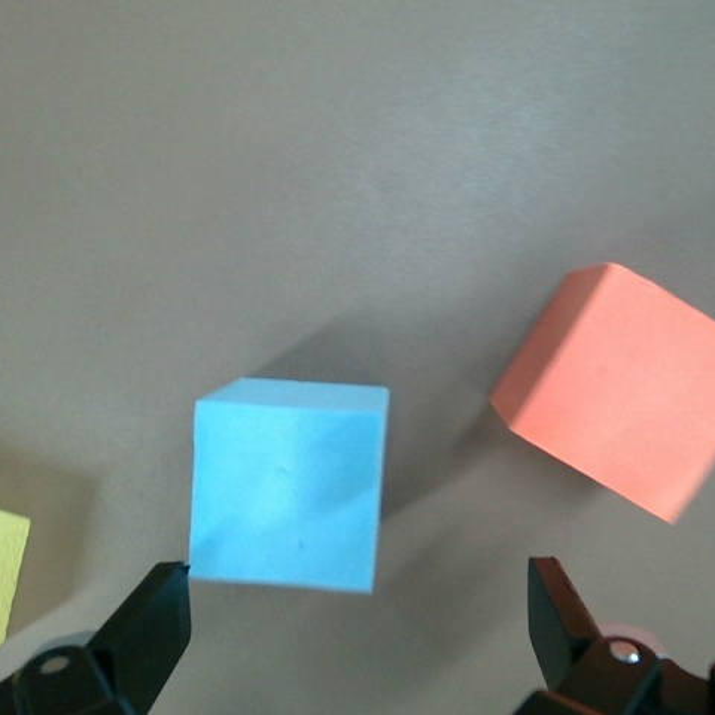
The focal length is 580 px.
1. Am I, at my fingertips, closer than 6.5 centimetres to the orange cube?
No.
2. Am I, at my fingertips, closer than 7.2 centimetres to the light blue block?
Yes.
